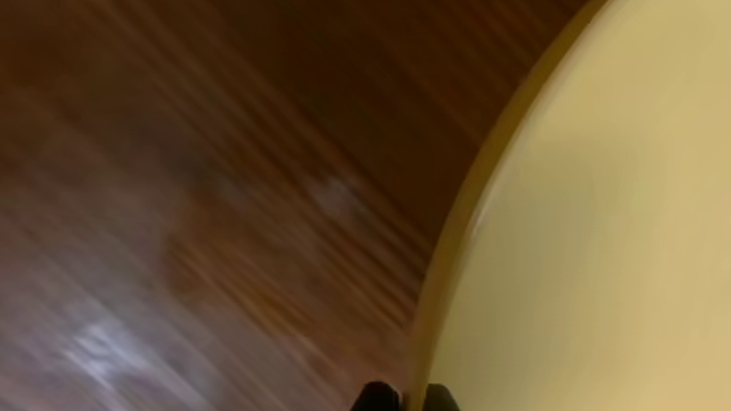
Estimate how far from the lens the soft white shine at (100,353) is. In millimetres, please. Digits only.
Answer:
266
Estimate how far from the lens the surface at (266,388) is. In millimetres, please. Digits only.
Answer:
275
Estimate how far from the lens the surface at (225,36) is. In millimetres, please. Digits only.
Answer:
235
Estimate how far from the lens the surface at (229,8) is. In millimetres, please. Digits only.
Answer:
232
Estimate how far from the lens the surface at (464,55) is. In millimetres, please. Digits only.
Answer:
241
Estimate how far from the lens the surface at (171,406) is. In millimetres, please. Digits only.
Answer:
274
